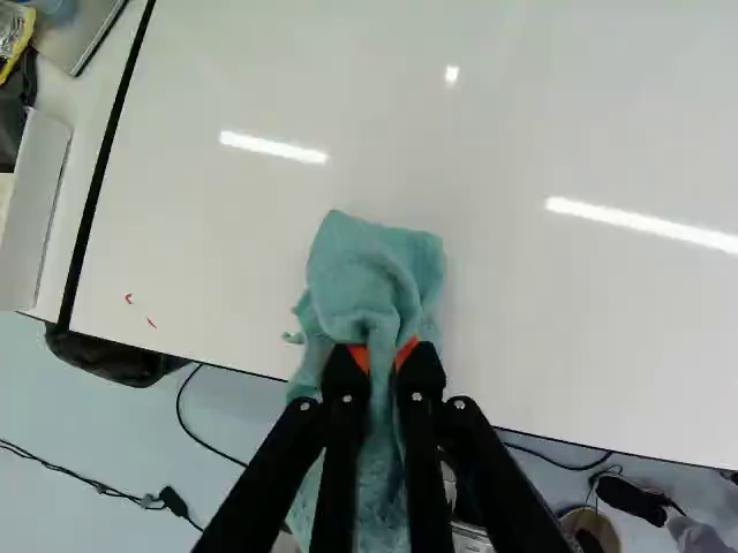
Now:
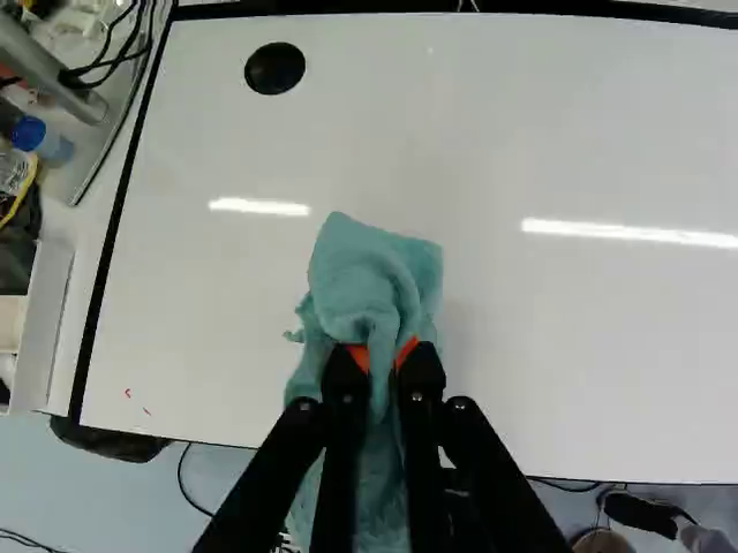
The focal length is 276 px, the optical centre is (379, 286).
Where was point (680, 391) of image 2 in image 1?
out of view
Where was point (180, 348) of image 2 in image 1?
[195, 252]
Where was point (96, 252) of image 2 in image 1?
[97, 134]
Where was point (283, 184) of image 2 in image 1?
[340, 57]
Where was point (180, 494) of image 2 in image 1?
[178, 425]
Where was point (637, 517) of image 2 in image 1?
[626, 501]
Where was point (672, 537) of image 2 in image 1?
[659, 525]
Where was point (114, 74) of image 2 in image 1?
out of view
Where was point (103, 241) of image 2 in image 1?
[106, 121]
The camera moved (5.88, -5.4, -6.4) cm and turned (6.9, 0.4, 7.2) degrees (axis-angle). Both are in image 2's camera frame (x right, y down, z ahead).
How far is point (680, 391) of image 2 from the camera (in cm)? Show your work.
In image 1: out of view, so can't triangulate
Depth by eye ≈ 28.4 cm
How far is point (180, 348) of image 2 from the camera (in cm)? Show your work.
In image 1: (195, 252)
Lens distortion: small
With the camera's turn undone = (195, 252) rotated by (-6.9, -0.4, -7.2) degrees = (192, 309)
Shift in y = 309 - 348 = -39 px
Pixels from centre = 309 - 286 = 23 px
Depth = (focal length * move down - pixels from centre * move ahead) / shift = (276 * (-5.4) - 23 * (-6.4)) / (-39) = (-1490.4 - (-147.2)) / (-39) = -1343.2 / (-39) = 34.4 cm
